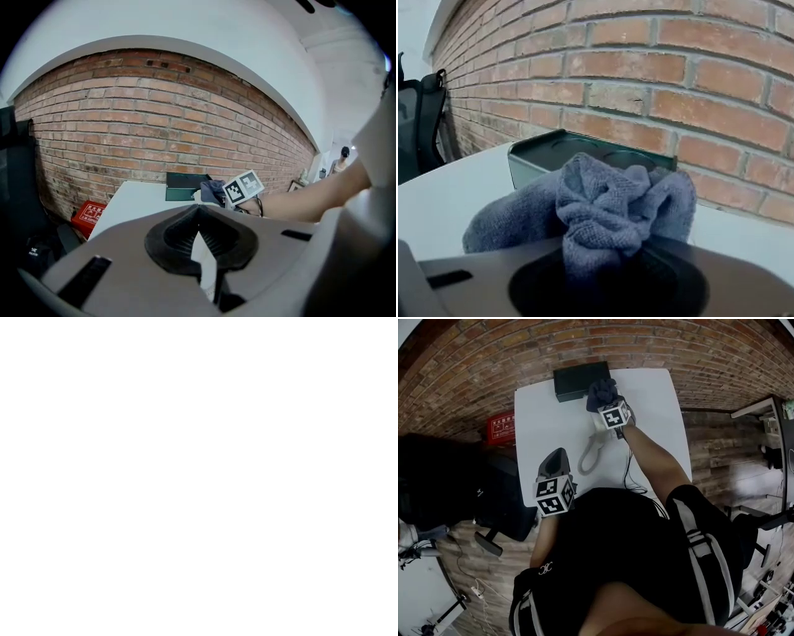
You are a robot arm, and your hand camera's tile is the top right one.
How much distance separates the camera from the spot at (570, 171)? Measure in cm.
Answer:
Approx. 9.7 centimetres
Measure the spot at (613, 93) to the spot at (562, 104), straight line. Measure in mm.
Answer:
Approx. 125 millimetres
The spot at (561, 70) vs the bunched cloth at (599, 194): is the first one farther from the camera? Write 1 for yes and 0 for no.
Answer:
1
